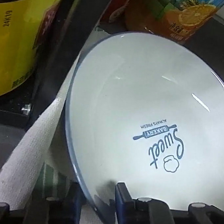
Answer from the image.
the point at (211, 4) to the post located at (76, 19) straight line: 18 centimetres
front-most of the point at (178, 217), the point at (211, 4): the point at (178, 217)
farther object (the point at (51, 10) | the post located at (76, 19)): the point at (51, 10)
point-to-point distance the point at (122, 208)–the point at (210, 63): 27 centimetres
